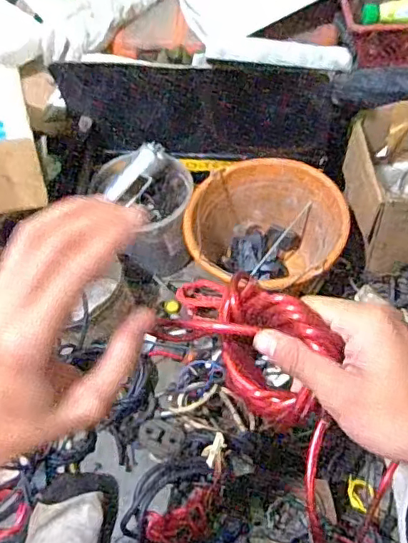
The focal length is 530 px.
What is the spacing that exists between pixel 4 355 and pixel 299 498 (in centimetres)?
55.5

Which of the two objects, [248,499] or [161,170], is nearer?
[248,499]

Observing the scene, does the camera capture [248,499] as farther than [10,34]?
No

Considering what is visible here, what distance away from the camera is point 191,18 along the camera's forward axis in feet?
3.065

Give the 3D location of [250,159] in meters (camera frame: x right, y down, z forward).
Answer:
(0.081, -0.191, 0.901)

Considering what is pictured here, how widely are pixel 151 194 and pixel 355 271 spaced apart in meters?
0.381

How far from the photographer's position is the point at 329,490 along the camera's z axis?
681 millimetres

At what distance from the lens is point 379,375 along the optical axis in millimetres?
271

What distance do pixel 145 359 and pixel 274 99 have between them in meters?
0.485

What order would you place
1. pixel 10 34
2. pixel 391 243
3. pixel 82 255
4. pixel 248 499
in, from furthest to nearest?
1. pixel 10 34
2. pixel 391 243
3. pixel 248 499
4. pixel 82 255

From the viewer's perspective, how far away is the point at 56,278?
0.862 feet

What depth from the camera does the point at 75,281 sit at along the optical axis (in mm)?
266

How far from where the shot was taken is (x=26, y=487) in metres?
0.773

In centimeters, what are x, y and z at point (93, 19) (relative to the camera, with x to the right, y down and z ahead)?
(-18.3, -42.2, 90.4)

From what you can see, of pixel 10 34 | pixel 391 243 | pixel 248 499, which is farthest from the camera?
pixel 10 34

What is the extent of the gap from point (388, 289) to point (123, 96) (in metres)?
0.551

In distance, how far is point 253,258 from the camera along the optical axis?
91.8 cm

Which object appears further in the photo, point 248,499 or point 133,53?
point 133,53

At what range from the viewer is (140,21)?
3.071ft

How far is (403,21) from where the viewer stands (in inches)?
32.93

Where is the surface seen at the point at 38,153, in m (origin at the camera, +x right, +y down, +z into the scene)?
(-0.232, -0.167, 0.767)

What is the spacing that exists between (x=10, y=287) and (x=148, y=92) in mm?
666

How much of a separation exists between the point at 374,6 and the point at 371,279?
448 mm
